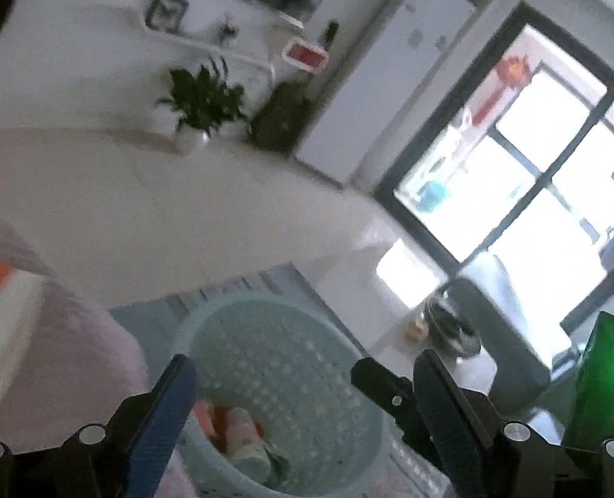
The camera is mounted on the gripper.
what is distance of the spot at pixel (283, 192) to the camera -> around 85 inches
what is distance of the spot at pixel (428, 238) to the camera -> around 115 inches
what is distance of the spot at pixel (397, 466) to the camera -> around 25 inches
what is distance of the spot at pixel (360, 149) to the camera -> around 100 inches
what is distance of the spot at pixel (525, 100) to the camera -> around 112 inches
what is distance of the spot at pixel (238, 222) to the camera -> around 66 inches
